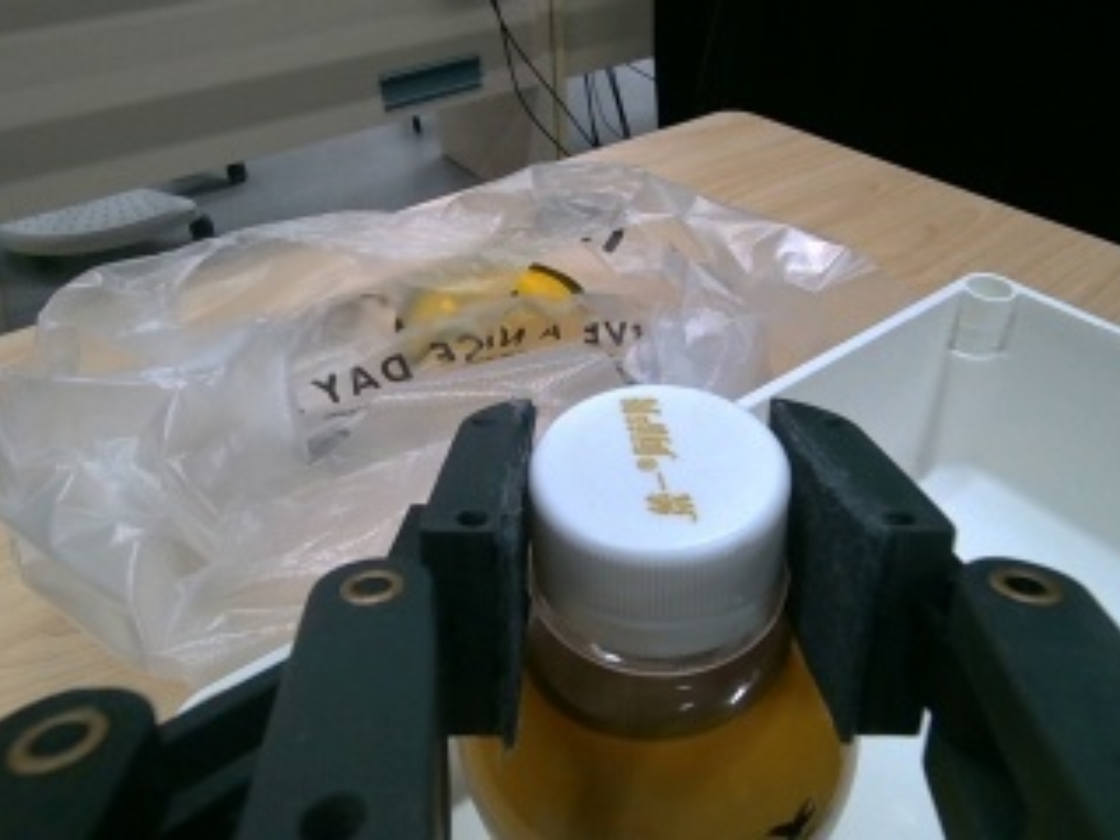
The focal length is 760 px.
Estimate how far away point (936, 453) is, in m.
0.30
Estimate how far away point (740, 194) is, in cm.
52.5
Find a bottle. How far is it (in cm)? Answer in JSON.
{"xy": [677, 743], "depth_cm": 7.9}
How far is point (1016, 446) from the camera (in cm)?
28.7
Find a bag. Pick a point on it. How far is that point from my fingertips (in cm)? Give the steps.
Where the fingertips would meet: pixel (636, 470), depth ~ 11.4 cm
Bag: pixel (239, 400), depth ~ 25.8 cm
Ahead = object depth - fingertip depth = 25.8 - 11.4 = 14.4 cm
Right of the fingertips ~ -12.2 cm
Down from the fingertips ~ -1.4 cm
Straight-line distance = sqrt(ahead**2 + right**2 + down**2) = sqrt(14.4**2 + (-12.2)**2 + (-1.4)**2) = 18.9 cm
